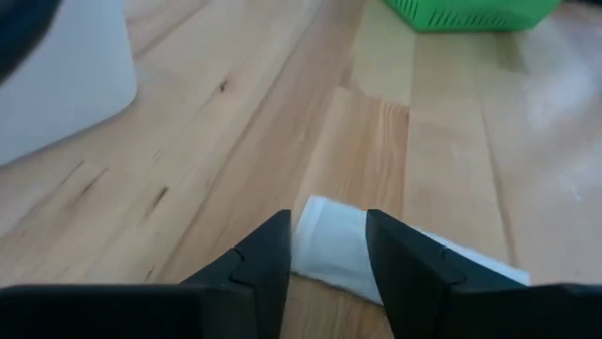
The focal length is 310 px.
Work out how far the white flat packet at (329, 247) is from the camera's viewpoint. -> 11.4 centimetres
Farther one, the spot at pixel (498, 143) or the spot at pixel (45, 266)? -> the spot at pixel (498, 143)
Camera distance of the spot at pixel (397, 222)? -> 9.3 centimetres
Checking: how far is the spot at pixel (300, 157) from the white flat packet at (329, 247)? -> 4.6 centimetres
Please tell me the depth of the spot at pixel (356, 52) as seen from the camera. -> 21.2 centimetres
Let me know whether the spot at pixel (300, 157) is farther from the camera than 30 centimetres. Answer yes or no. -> no
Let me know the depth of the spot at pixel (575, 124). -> 18.9 centimetres
